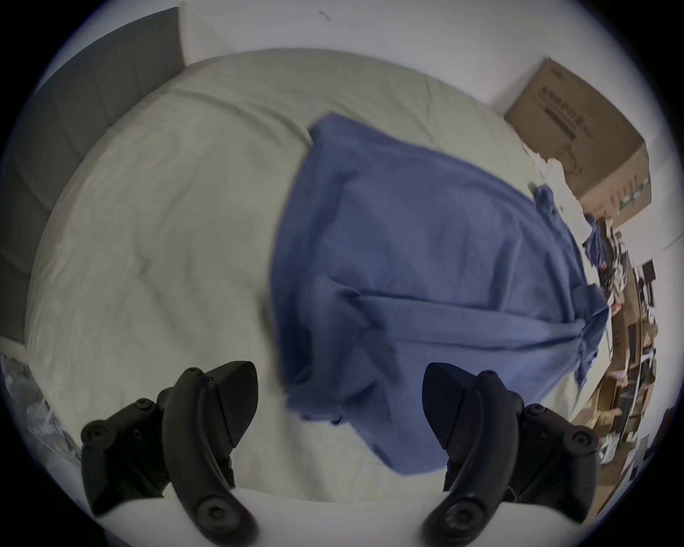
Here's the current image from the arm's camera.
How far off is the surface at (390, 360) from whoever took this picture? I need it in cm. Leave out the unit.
13.2
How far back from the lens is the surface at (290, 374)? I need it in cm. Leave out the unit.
12.2
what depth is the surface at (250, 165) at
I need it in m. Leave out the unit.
0.172
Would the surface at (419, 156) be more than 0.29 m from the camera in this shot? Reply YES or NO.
NO
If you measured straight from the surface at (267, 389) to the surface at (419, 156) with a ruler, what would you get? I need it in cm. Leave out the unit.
29.2
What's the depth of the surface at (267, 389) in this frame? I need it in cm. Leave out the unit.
11.6
